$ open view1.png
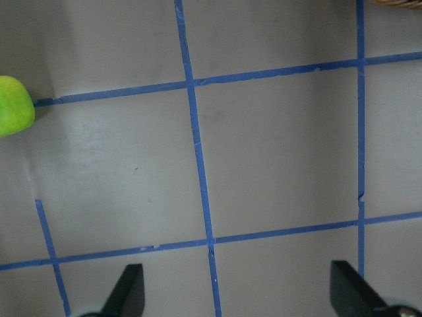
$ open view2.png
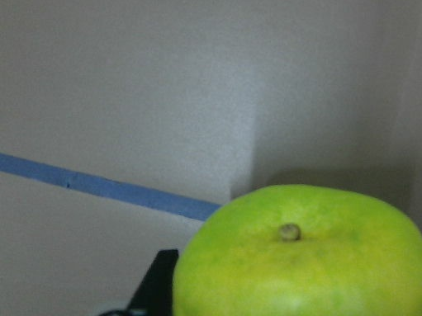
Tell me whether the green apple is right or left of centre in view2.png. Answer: right
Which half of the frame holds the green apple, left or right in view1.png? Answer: left
